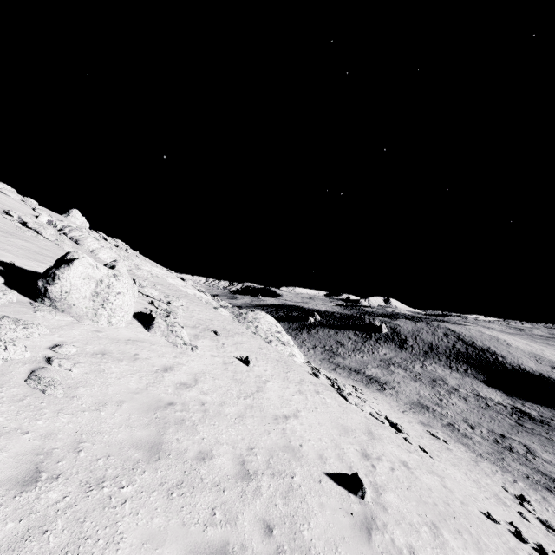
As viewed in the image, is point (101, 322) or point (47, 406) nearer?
point (47, 406)

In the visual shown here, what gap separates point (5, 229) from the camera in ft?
51.4

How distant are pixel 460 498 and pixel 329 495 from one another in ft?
28.0

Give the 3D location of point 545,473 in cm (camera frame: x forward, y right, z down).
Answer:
(2631, 2545, 1854)

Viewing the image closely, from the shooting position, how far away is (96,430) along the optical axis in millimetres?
5980

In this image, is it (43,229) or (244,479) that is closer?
(244,479)

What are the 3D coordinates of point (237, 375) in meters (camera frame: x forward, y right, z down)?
(12.63, -1.84, 4.44)

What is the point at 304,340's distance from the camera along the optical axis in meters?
76.6

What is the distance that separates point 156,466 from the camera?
19.0 feet

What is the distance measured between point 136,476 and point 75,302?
7298mm

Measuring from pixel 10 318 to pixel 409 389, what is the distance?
55.0 m

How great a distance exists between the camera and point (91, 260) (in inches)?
406

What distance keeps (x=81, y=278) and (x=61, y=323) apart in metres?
1.67

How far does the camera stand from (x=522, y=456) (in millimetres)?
29797

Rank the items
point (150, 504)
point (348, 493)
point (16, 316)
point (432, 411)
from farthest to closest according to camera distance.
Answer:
point (432, 411) > point (16, 316) > point (348, 493) > point (150, 504)

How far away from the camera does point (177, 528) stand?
4766mm

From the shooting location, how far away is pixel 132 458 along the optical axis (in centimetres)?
572

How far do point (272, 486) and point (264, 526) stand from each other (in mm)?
1204

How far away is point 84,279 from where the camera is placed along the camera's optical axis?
10.2m

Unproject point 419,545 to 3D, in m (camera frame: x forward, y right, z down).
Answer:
(6.96, 3.55, 6.73)

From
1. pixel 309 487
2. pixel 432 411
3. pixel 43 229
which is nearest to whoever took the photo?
pixel 309 487

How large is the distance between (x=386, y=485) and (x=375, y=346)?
71846 millimetres

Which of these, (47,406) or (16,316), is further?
(16,316)
